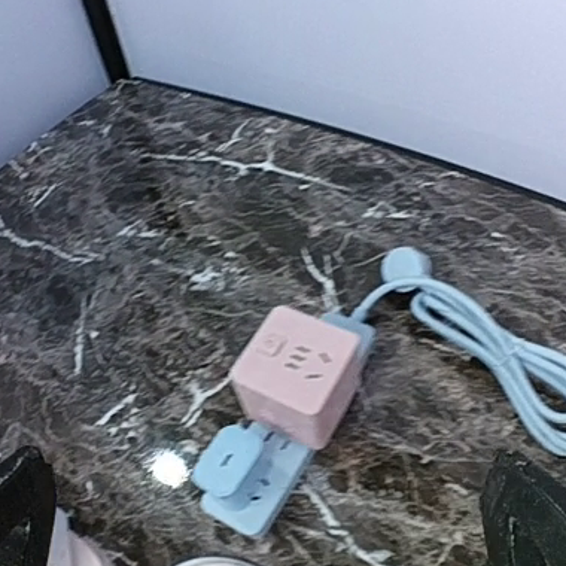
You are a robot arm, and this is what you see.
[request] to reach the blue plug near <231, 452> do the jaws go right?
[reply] No
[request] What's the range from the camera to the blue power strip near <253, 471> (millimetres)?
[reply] 274 mm
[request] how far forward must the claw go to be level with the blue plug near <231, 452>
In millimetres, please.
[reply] 129 mm
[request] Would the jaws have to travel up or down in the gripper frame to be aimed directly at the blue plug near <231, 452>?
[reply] Down
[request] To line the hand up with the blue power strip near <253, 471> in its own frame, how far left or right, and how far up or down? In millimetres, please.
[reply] Left by 10 mm, then down by 159 mm
